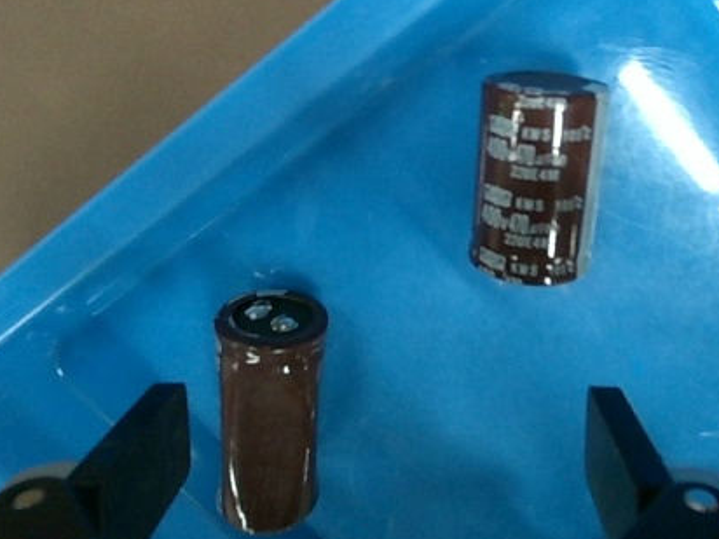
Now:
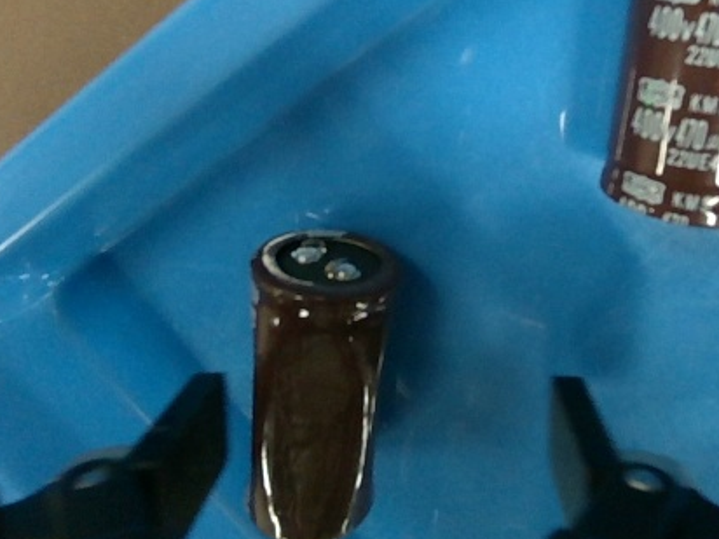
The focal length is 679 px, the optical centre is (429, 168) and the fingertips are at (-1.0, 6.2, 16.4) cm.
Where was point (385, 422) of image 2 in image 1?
[323, 435]
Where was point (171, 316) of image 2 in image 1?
[149, 360]
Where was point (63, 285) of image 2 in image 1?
[62, 343]
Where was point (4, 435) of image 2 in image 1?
[21, 464]
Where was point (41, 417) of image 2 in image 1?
[48, 447]
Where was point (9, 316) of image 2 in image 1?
[22, 370]
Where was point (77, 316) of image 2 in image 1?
[73, 366]
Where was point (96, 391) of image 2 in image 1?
[89, 423]
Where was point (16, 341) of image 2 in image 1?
[27, 389]
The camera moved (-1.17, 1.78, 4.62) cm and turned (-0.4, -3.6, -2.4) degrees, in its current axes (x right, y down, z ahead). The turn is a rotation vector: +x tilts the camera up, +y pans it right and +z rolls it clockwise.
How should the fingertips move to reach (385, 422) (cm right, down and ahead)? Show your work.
Match in image 1: (323, 435)
Lens distortion: small
Without the rotation = (323, 435) rotated by (0.4, 3.6, 2.4) degrees = (356, 424)
Shift in x = 356 - 385 = -29 px
Pixels from centre = 356 - 429 = -73 px
Depth = (focal length * move right - pixels from centre * move ahead) / shift = (679 * (-1.17) - (-73) * 4.62) / (-29) = (-794.43 - (-337.26)) / (-29) = -457.17 / (-29) = 15.8 cm
Right of the camera = (x - centre x) * depth / focal length = (385 - 429) * 15.8 / 679 = -1.0 cm
Down from the camera = (y - centre y) * depth / focal length = (422 - 168) * 15.8 / 679 = 5.9 cm
Offset = (right, down, depth) - fingertips = (-1.0, 5.9, 15.8) - (-1.0, 6.2, 16.4) = (0.0, -0.3, -0.6) cm
Is that point where the fingertips would close? yes
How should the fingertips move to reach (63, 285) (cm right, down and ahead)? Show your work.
Match in image 1: (62, 343)
Lens distortion: small
Without the rotation = (62, 343) rotated by (0.4, 3.6, 2.4) degrees = (109, 318)
Shift in x = 109 - 63 = 46 px
Pixels from centre = 109 - 429 = -320 px
Depth = (focal length * move right - pixels from centre * move ahead) / shift = (679 * (-1.17) - (-320) * 4.62) / 46 = (-794.43 - (-1478.4)) / 46 = 683.97 / 46 = 14.9 cm
Right of the camera = (x - centre x) * depth / focal length = (63 - 429) * 14.9 / 679 = -8.0 cm
Down from the camera = (y - centre y) * depth / focal length = (285 - 168) * 14.9 / 679 = 2.6 cm
Offset = (right, down, depth) - fingertips = (-8.0, 2.6, 14.9) - (-1.0, 6.2, 16.4) = (-7.0, -3.6, -1.5) cm
Is that point where the fingertips would close? no
